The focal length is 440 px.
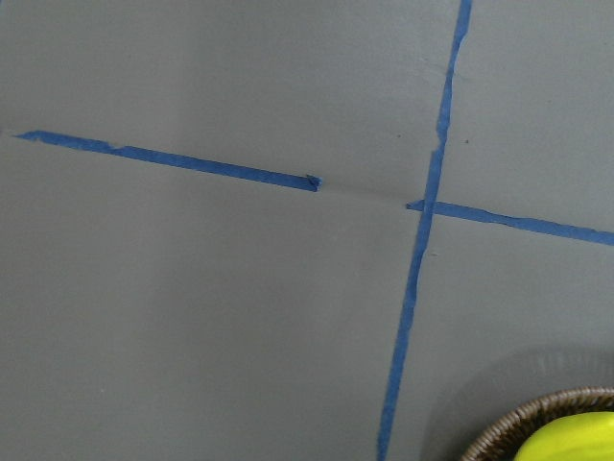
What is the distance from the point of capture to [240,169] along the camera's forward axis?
36.8cm

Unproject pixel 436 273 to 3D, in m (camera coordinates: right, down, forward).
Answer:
(0.104, 0.035, 0.358)

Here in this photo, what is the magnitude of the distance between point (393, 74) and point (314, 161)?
3.83 inches

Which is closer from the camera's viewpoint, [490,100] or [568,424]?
[568,424]

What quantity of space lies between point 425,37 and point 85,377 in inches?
15.64

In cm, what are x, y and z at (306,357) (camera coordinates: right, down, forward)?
(-0.1, 10.4, 36.0)

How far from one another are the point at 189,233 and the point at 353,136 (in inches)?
6.20

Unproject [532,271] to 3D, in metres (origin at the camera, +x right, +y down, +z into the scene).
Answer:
(0.180, 0.034, 0.355)

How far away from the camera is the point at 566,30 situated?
14.19 inches

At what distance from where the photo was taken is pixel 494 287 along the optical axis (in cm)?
35.5

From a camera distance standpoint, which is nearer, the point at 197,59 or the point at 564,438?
the point at 564,438

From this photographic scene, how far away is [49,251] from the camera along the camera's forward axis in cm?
37.2

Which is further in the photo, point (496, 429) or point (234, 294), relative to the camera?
point (234, 294)

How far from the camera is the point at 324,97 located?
1.204ft

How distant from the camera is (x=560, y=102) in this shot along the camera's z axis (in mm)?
358

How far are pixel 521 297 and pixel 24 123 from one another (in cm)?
43.7

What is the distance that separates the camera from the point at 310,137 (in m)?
0.366

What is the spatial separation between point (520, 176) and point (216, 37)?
27.5 cm

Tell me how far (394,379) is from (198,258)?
187 mm

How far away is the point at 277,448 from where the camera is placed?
358mm

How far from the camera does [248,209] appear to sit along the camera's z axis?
36.6 centimetres
